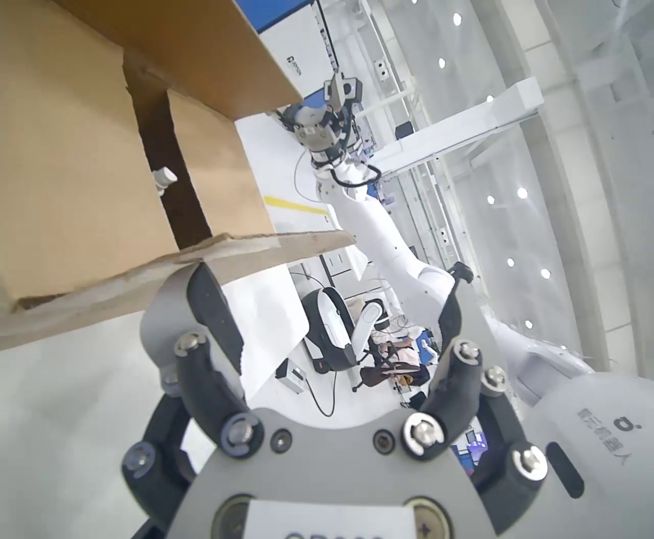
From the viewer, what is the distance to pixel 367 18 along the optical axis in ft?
15.35

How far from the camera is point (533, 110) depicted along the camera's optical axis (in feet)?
12.33

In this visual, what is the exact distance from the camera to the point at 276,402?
156.9 centimetres

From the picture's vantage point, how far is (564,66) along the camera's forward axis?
10.925ft

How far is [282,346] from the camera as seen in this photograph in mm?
591

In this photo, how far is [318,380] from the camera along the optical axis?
2147mm

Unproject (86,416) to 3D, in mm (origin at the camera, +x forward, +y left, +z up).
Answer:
(217, 240, -143)

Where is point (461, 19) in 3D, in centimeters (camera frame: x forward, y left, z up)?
(414.2, -238.3, 469.0)

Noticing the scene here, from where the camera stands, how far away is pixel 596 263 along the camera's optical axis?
3.78 meters

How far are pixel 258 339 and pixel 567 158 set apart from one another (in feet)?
17.93

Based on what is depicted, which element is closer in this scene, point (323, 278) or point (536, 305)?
point (323, 278)

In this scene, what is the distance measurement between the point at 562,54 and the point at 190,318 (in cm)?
589.4

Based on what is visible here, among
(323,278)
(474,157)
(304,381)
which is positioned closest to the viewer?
(304,381)

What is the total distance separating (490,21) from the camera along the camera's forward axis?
370.1cm

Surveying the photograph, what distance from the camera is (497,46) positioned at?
12.600 ft

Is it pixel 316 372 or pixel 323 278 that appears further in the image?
pixel 323 278

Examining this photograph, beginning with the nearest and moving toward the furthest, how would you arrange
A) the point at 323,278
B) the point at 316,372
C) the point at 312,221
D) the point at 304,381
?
the point at 304,381
the point at 316,372
the point at 323,278
the point at 312,221

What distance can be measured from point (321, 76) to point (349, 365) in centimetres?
377.5

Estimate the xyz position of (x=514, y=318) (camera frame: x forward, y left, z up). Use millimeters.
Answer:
(6200, -4695, -1272)

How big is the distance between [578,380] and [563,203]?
216.78 inches

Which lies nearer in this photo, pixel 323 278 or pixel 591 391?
pixel 591 391

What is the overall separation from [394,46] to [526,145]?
352.0 cm

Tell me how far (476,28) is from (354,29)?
7.668 ft
